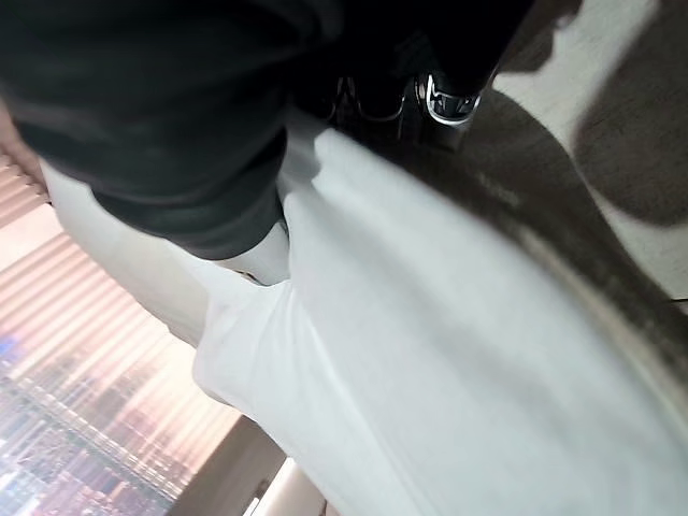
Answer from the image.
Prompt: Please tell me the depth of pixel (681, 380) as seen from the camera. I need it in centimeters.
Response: Relative to the camera, pixel (681, 380) sits at a depth of 8.6 cm.

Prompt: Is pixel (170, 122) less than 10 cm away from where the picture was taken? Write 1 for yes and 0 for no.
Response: 1

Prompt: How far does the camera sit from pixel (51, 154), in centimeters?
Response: Seen from the camera, pixel (51, 154) lies at a depth of 7.9 cm.

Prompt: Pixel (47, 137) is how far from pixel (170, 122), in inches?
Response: The real-world distance between pixel (170, 122) and pixel (47, 137) is approximately 1.2 in.

